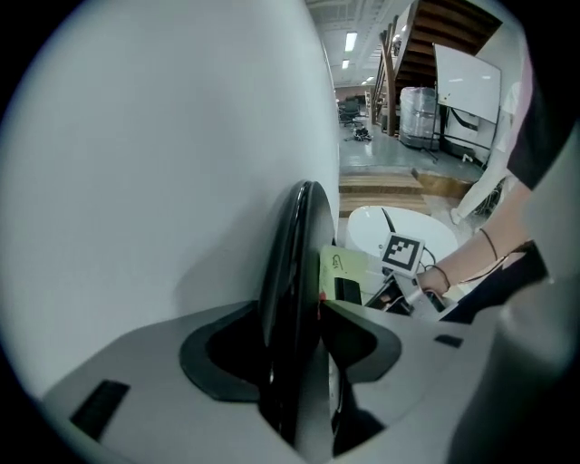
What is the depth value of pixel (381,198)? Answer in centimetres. about 142.9 cm
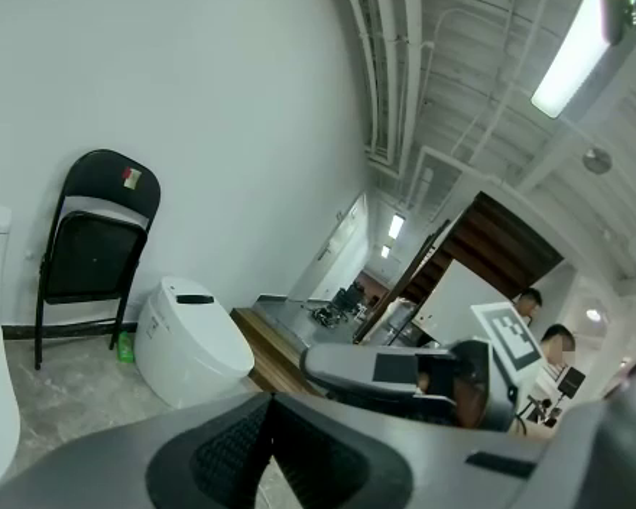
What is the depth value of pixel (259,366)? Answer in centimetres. about 163.5 cm
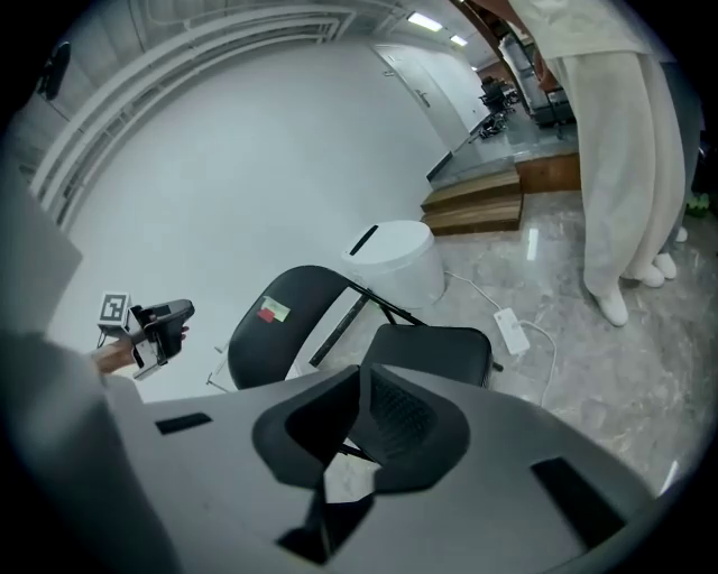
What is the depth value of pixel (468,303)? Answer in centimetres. about 88.9 cm
